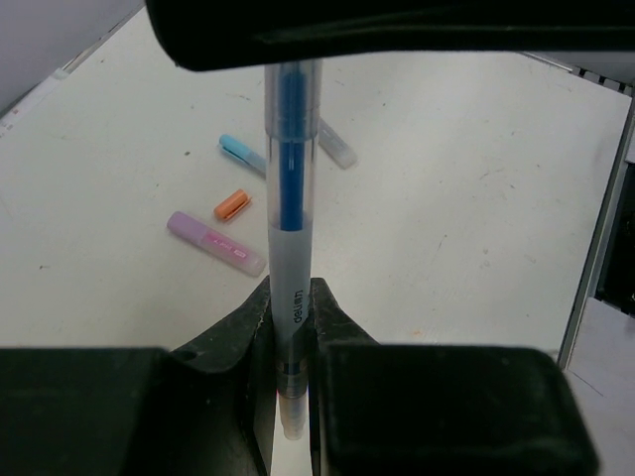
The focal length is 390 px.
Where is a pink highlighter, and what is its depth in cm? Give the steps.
Pixel: (186, 227)
Opposite edges: (169, 218), (263, 269)
Span in the image = sqrt((263 - 169)^2 + (269 - 218)^2) = 107 px
True span: about 11.9 cm
Depth = focal length * true span / span in the image = 390 * 11.9 / 107 = 43.4 cm
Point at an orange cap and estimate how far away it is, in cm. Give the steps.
Pixel: (239, 198)
Opposite edges: (216, 217), (246, 194)
Span in the image = sqrt((246 - 216)^2 + (217 - 194)^2) = 38 px
True span: about 4.2 cm
Depth = focal length * true span / span in the image = 390 * 4.2 / 38 = 43.1 cm
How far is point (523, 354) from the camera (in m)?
0.035
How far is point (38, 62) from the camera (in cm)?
52.5
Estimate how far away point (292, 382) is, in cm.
11.5
